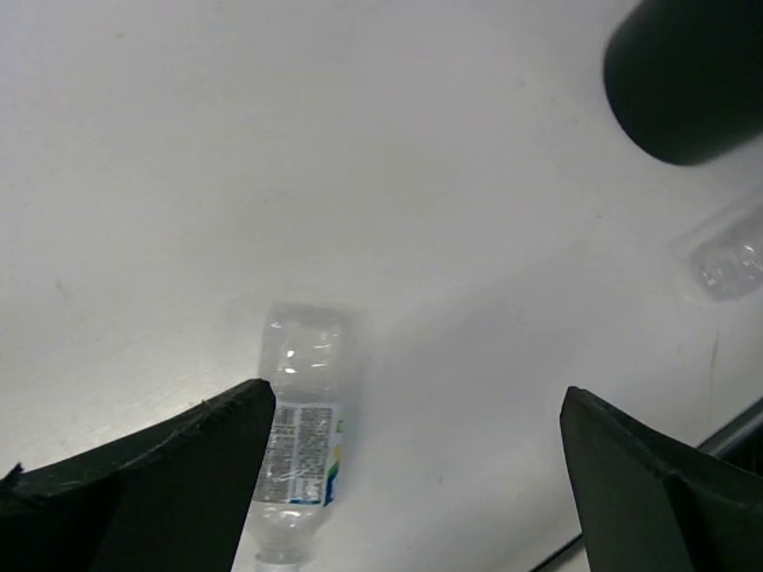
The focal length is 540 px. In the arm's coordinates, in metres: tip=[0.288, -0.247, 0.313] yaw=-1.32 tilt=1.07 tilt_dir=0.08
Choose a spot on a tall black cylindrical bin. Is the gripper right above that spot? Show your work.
Tall black cylindrical bin: at (702, 74)
Where the gripper would land: (328, 410)
Error right in the picture: about 0.290 m
Error up in the picture: about 0.280 m
Picture right, in the arm's axes = (cos(yaw), sin(yaw)) = (cos(-1.32), sin(-1.32)) = (0.248, -0.969)
Picture up, in the arm's axes = (-sin(yaw), cos(yaw)) = (0.969, 0.248)
Move = error right * picture right + error up * picture up = 0.290 * (0.248, -0.969) + 0.280 * (0.969, 0.248) = (0.343, -0.212) m
Goal = tip + move = (0.288, -0.247) + (0.343, -0.212) = (0.631, -0.459) m
Length of the move = sqrt(0.343^2 + (-0.212)^2) = 0.403 m
Lined up (within 0.02 m)? 0.403 >= 0.02, so no
